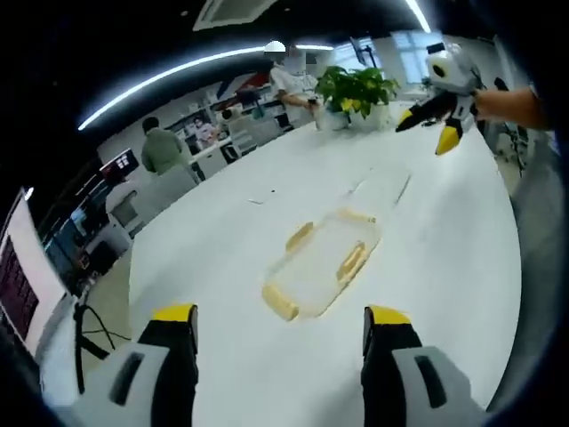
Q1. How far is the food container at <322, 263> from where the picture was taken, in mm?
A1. 265

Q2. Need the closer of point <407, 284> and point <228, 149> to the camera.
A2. point <407, 284>

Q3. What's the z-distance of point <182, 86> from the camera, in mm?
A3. 3582

